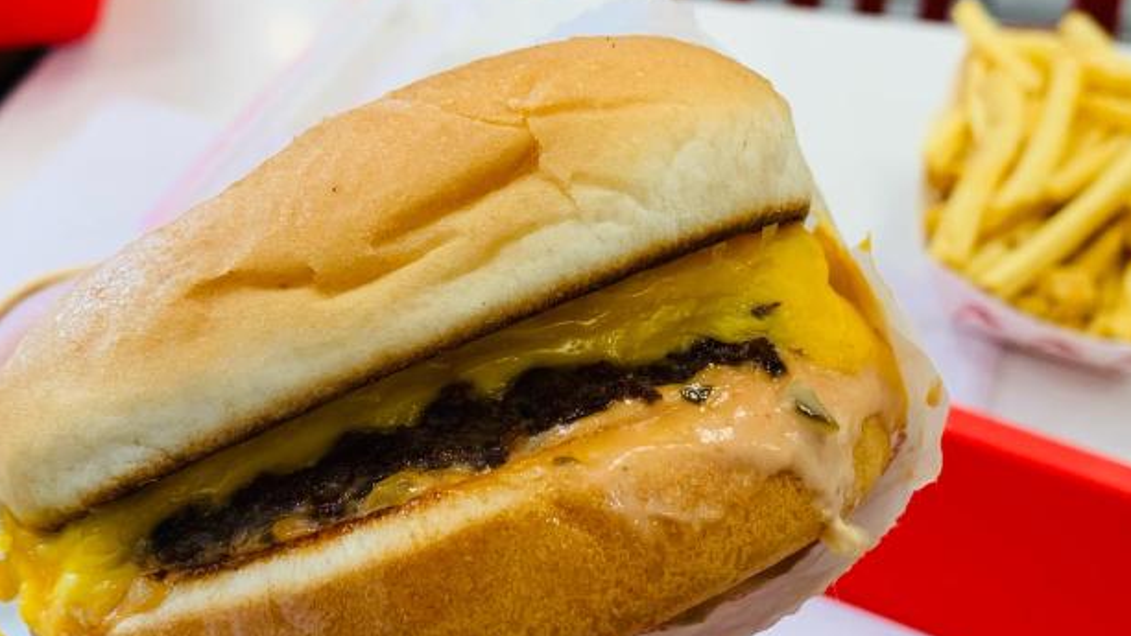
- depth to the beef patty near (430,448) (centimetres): 24.4
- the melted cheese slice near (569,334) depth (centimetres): 24.8
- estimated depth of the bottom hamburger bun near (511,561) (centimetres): 23.6
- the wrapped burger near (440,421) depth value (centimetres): 24.6
